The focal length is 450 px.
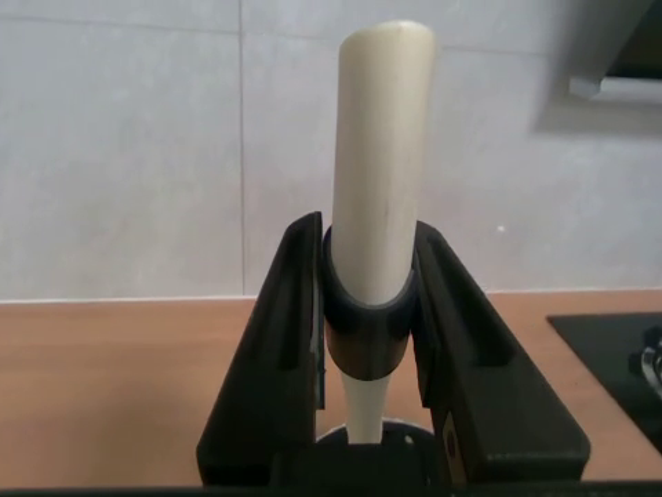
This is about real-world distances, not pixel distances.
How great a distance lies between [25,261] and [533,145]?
2.556 feet

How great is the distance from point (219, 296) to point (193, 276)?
0.056m

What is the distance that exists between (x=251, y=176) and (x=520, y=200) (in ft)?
1.420

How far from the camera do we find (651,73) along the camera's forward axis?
0.544 metres

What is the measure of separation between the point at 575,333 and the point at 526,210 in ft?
0.720

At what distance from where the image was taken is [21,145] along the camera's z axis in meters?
0.561

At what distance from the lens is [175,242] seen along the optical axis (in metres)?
0.673

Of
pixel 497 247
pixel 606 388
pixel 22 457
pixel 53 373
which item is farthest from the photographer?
pixel 497 247

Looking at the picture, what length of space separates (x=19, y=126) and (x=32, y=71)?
7.3cm

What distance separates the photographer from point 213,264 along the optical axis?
2.314 ft

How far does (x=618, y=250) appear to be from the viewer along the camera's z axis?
2.731 ft

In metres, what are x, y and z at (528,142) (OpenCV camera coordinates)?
(0.298, -0.159, 0.673)

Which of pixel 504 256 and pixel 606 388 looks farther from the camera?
pixel 504 256

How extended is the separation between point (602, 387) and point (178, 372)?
0.591 m

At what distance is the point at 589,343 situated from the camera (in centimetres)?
71.6

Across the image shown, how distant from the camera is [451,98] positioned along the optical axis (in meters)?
0.618

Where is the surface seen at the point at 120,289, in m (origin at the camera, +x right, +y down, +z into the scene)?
(-0.333, 0.065, 0.702)

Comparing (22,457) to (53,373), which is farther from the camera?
(53,373)

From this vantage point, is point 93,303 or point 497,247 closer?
point 93,303

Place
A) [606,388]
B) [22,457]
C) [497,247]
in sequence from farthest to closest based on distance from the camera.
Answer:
[497,247] → [606,388] → [22,457]

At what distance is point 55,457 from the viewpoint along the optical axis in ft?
1.465

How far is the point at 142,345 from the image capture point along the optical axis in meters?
0.595

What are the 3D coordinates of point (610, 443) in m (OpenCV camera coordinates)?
(0.350, 0.245, 0.550)
